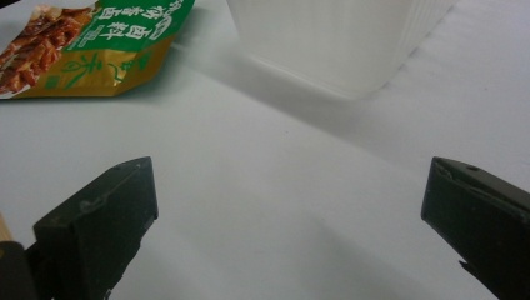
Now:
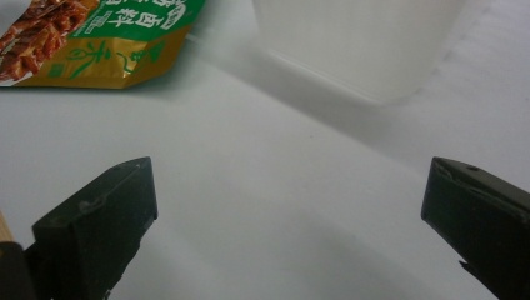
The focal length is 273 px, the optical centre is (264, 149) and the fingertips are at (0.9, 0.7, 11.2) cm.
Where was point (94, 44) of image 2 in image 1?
[87, 56]
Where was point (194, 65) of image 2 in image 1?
[179, 72]
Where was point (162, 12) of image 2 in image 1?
[151, 24]
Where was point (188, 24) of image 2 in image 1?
[173, 34]
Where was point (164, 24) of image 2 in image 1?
[152, 35]
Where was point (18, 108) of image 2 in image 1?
[16, 118]
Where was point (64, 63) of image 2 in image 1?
[59, 75]
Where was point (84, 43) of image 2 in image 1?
[77, 55]
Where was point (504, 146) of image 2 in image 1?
[465, 134]
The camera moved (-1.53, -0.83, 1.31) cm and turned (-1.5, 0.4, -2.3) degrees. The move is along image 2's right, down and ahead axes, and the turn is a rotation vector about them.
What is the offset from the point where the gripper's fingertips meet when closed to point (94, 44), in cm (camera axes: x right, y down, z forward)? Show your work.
Same point in image 1: (87, 56)
Lens distortion: small
Corrected for the turn = (87, 56) rotated by (1.5, -0.4, 2.3) degrees = (87, 40)
Disparity in x = 87 - 94 = -7 px, too small to triangulate
Estimated depth: about 24.1 cm
Right of the camera: about -15.2 cm
Down from the camera: about -9.4 cm
Offset = (right, down, depth) - fingertips = (-15.2, -9.4, 24.1) - (0.9, 0.7, 11.2) = (-16.1, -10.1, 12.9) cm
Between the fingers? no
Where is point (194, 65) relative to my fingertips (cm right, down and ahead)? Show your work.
Same point in image 1: (179, 72)
Lens distortion: small
Corrected for the turn = (179, 72) rotated by (1.5, -0.4, 2.3) degrees = (180, 61)
Disparity in x = 180 - 194 = -14 px
Pixels from centre = 180 - 264 = -84 px
Depth = (focal length * move right - pixels from centre * move ahead) / disparity = (273 * (-1.53) - (-84) * 1.31) / (-14) = (-417.69 - (-110.04)) / (-14) = -307.65 / (-14) = 22.0 cm
Right of the camera = (x - centre x) * depth / focal length = (194 - 264) * 22.0 / 273 = -5.6 cm
Down from the camera = (y - centre y) * depth / focal length = (65 - 149) * 22.0 / 273 = -6.8 cm
Offset = (right, down, depth) - fingertips = (-5.6, -6.8, 22.0) - (0.9, 0.7, 11.2) = (-6.5, -7.5, 10.8) cm
Between the fingers? no
